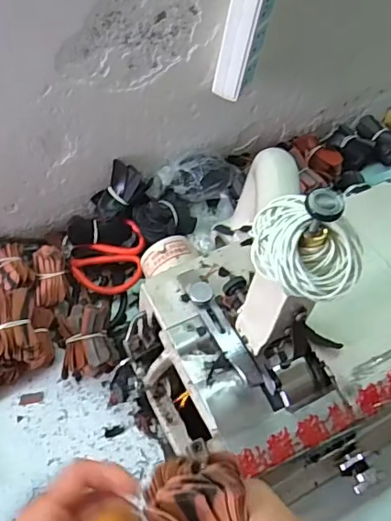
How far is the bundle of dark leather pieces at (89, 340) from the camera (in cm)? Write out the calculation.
Edge pixels: (89, 303), (89, 377)
Real size ≈ 8.9 cm
Size in the image = 377 - 303 = 74 px
Focal length ≈ 510 px
Depth = focal length * real size / size in the image = 510 * 8.9 / 74 = 61.3 cm
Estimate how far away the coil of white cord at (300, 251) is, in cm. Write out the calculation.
Edge pixels: (318, 188), (317, 302)
Real size ≈ 7.5 cm
Size in the image = sqrt((318 - 317)^2 + (302 - 188)^2) = 114 px
Depth = focal length * real size / size in the image = 510 * 7.5 / 114 = 33.6 cm
